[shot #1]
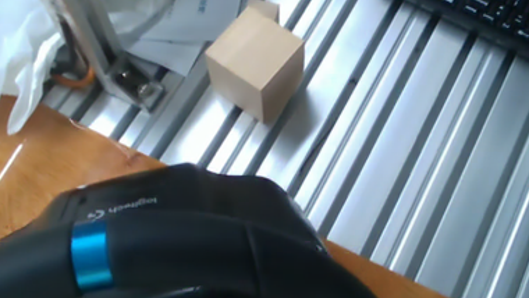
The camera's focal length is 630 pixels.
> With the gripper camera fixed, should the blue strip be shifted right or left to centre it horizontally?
Right.
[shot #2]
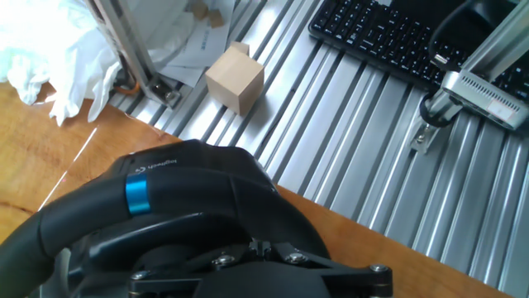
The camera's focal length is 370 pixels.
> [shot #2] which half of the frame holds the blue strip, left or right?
Left.
